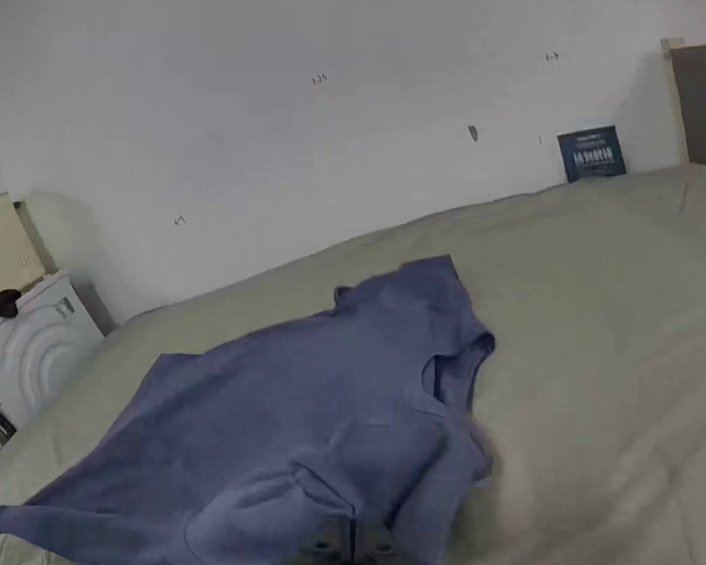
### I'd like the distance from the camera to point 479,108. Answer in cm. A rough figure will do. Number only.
94

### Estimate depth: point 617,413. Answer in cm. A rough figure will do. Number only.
25

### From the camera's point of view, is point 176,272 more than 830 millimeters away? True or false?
true

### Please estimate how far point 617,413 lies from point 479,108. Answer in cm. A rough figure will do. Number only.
90

